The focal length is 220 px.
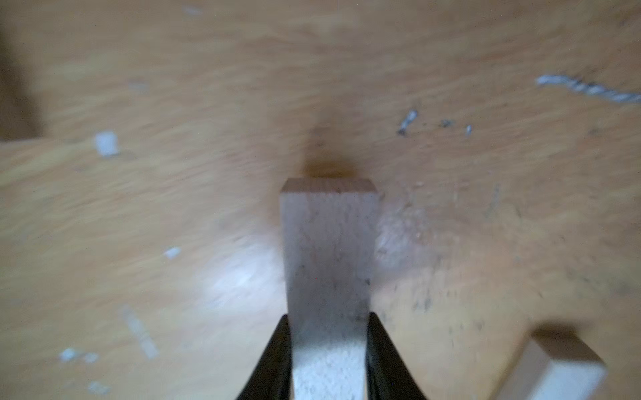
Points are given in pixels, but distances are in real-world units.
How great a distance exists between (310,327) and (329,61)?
8.6 centimetres

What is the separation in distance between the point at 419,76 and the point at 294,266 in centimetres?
7.3

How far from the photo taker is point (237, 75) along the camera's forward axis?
76 millimetres

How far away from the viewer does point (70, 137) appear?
0.080 meters

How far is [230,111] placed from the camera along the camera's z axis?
0.079 metres

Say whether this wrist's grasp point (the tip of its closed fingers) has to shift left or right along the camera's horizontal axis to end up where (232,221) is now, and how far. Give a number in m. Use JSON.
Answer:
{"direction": "left", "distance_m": 0.039}

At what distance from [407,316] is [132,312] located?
0.133m

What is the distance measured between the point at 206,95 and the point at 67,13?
44 millimetres

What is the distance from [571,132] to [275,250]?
124 millimetres

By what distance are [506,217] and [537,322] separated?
0.065 meters

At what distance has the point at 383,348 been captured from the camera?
7.4 cm

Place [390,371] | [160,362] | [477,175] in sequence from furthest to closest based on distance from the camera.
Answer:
[160,362]
[477,175]
[390,371]

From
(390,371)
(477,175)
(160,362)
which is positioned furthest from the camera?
(160,362)

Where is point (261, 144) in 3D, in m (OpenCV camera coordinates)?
(-0.023, -0.019, 0.083)

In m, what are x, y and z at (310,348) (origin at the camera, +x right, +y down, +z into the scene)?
(-0.005, 0.051, 0.082)

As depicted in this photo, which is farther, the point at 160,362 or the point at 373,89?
the point at 160,362

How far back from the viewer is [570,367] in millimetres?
108

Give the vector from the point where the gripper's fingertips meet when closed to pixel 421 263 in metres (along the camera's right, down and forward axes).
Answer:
(0.043, -0.023, 0.006)

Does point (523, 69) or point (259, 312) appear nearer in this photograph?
point (523, 69)

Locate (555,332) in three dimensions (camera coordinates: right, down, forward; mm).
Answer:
(122, 67, 118)

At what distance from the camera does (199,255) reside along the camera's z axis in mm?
97

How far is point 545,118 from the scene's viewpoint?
0.083 metres

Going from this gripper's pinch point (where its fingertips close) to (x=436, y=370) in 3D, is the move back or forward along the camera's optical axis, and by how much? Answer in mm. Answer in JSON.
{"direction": "forward", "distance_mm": 29}

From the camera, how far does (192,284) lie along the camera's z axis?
0.102 m

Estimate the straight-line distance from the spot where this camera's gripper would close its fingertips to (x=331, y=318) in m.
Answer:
0.020

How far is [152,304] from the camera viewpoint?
0.105 metres

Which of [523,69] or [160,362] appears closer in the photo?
[523,69]
